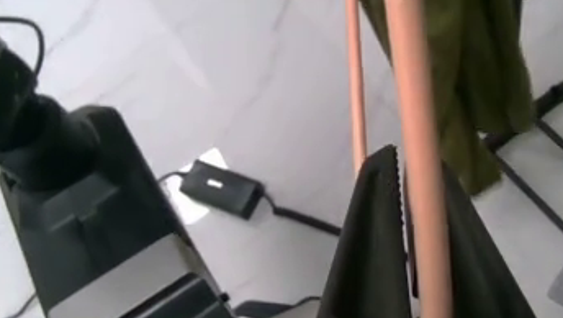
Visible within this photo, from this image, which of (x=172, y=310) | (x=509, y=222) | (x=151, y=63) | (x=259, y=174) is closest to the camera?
(x=172, y=310)

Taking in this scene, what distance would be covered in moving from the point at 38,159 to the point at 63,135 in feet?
0.108

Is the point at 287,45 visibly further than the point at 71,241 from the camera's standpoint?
Yes

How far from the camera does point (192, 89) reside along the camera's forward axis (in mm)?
1610

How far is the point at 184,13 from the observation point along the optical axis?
5.818 ft

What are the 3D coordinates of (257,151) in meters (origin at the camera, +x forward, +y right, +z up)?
(1.440, -0.057, 0.020)

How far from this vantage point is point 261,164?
1.417 m

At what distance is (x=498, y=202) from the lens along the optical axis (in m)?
1.171

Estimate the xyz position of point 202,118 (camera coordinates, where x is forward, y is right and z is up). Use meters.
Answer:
(1.545, -0.216, 0.113)

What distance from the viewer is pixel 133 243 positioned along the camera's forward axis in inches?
21.72

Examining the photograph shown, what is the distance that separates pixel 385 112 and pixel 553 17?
0.534 meters

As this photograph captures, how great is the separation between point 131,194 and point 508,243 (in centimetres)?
86.1

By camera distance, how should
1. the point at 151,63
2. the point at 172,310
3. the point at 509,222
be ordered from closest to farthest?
the point at 172,310 < the point at 509,222 < the point at 151,63

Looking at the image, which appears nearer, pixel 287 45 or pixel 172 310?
pixel 172 310

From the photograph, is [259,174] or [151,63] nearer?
[259,174]

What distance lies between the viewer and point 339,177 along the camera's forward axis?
133.2 cm

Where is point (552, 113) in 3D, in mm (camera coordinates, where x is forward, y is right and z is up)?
(1231, 671, 114)

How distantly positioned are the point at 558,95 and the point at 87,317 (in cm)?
114.8

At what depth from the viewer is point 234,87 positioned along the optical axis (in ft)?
5.141

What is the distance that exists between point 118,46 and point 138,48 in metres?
0.073

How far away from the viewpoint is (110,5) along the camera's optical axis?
1891mm

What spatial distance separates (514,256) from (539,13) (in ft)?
2.303

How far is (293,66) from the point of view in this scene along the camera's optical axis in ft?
5.087
